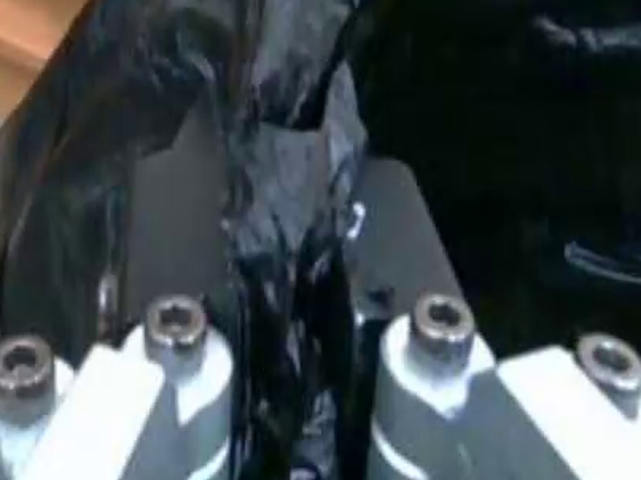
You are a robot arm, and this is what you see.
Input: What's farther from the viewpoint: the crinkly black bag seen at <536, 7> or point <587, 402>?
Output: The crinkly black bag seen at <536, 7>.
